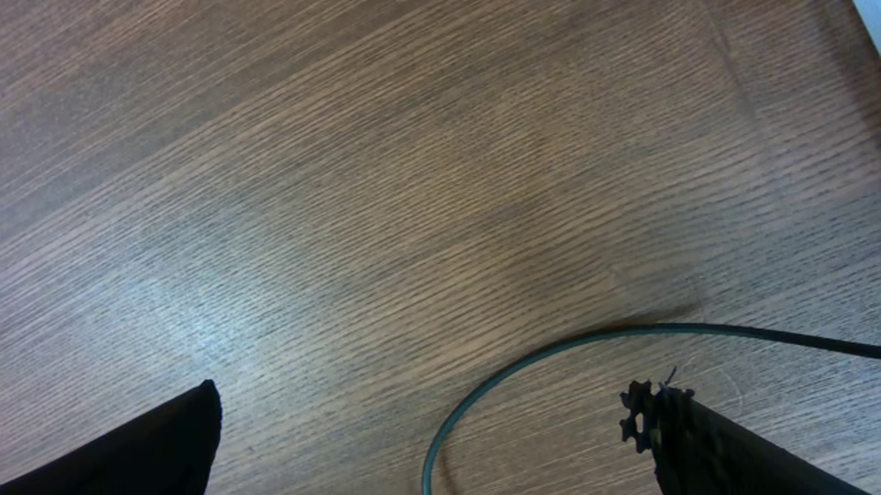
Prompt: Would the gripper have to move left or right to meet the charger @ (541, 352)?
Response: I'd say right.

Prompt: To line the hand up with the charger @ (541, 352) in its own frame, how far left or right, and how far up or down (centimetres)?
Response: Move the gripper 4.5 cm to the right and 5.0 cm down.

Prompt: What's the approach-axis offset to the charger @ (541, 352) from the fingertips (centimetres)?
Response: Around 8.4 cm to go.

